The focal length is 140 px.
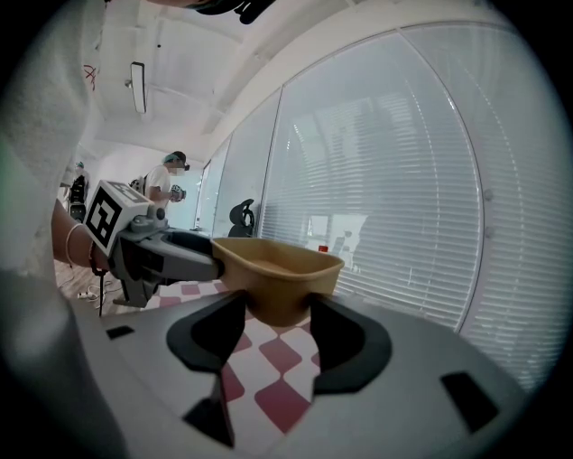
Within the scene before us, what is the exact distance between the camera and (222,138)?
1.986 metres

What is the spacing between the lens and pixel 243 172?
1.235 metres

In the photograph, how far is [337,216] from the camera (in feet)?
1.876

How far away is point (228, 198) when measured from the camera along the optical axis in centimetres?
143.0

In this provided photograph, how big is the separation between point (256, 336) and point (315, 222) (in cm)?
51.6

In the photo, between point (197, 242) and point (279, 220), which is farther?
point (279, 220)

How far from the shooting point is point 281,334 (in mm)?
297

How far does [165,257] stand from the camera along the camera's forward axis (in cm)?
10.5

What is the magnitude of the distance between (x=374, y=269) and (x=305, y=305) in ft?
1.505

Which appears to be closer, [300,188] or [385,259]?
[385,259]

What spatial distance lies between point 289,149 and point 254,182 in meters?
0.406

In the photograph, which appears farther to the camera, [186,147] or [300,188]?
[186,147]

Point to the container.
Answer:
[274, 267]

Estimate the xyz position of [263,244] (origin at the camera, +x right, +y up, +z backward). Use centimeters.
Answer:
(-3.8, -2.5, -22.7)

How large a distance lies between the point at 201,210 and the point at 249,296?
3.007 metres

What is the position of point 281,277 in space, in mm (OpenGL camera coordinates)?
(-4, -37, -101)

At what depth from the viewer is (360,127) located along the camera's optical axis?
0.494m

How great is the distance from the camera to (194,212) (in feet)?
9.915
